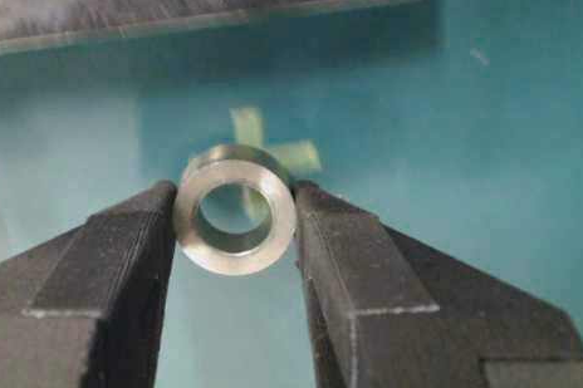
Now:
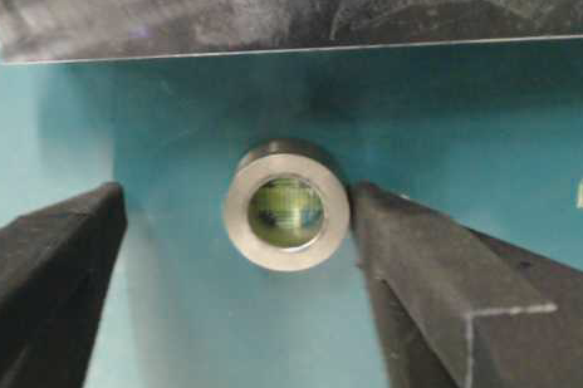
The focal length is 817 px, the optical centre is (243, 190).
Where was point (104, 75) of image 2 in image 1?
out of view
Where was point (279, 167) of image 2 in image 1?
out of view
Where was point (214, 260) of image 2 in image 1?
out of view
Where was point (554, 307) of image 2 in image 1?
on the gripper
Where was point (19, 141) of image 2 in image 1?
out of view
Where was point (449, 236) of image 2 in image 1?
on the gripper
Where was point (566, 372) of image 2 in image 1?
on the gripper
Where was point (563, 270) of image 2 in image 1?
on the gripper
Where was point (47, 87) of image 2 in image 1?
out of view
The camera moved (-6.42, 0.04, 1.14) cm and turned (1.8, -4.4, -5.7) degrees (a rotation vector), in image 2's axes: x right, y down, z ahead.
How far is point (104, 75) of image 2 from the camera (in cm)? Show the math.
Same point in image 1: out of view, so can't triangulate
Estimated depth ≈ 16.2 cm
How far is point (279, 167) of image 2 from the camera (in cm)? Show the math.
Same point in image 1: out of view, so can't triangulate
Estimated depth ≈ 15.6 cm
